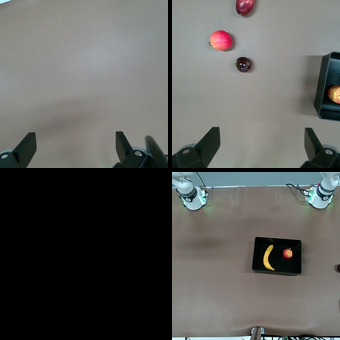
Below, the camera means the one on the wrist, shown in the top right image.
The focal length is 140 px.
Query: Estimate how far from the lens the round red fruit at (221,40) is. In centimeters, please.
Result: Somewhere near 52.6 cm.
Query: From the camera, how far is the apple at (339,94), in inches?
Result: Approximately 21.2 in.
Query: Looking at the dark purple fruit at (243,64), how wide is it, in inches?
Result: Somewhere near 2.3 in.
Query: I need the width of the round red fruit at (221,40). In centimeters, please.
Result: About 8.0 cm, judging by the image.
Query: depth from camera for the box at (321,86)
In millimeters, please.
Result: Depth: 529 mm.
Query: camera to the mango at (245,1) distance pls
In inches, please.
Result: The camera is 20.1 in from the mango at (245,1).
